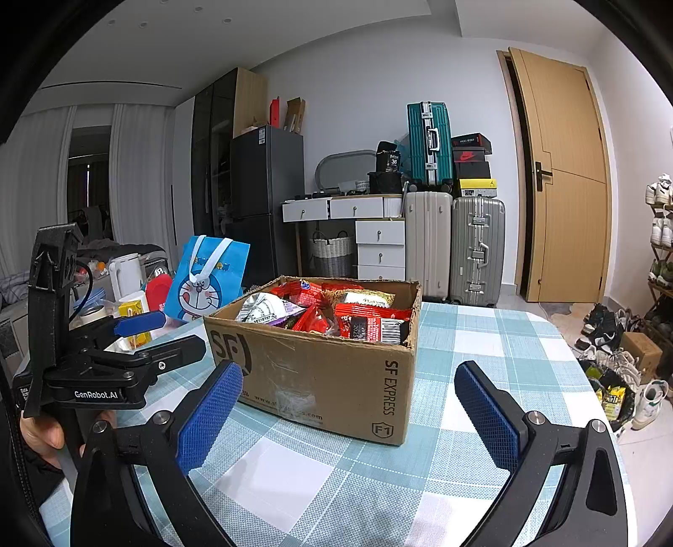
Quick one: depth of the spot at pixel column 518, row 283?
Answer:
206.8 centimetres
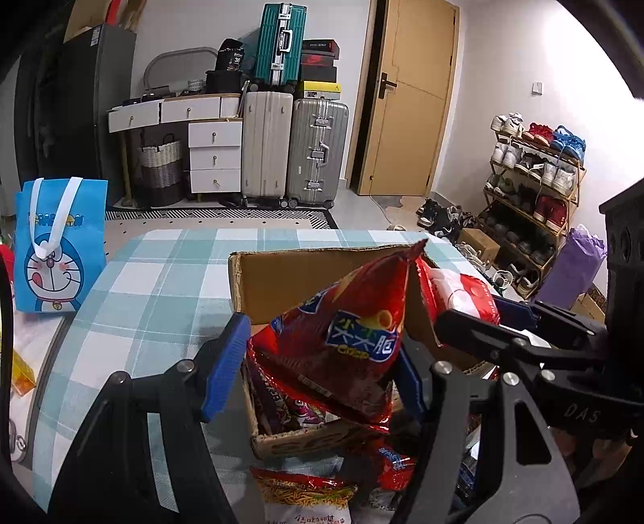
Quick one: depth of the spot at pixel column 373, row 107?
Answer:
236.6 centimetres
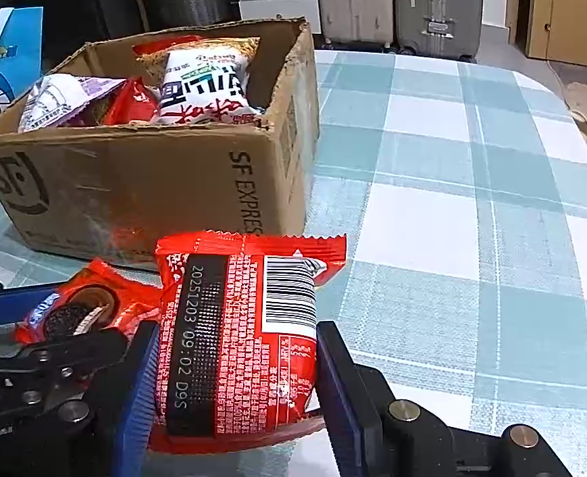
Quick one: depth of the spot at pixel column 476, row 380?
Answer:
21.2 centimetres
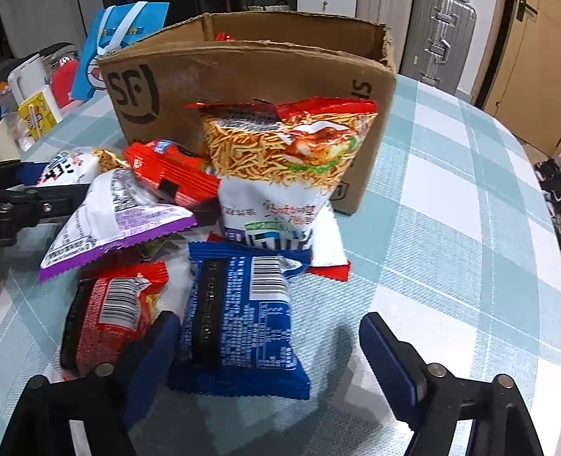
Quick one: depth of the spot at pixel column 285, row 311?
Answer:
12.5 centimetres
